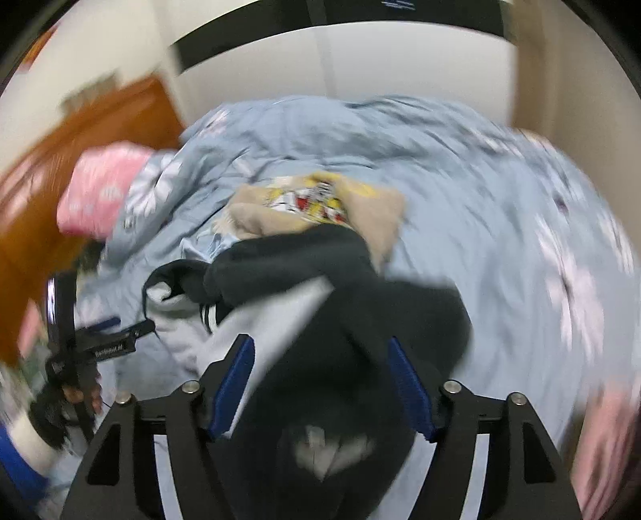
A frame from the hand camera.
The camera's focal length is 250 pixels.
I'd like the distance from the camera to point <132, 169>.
Estimated at 473 mm.

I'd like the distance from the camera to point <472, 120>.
Estimated at 533 mm.

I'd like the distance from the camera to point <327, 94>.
Estimated at 1098 mm.

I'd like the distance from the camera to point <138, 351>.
Estimated at 323 mm.

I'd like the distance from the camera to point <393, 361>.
Estimated at 100 mm.

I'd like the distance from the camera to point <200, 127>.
Estimated at 642 mm.

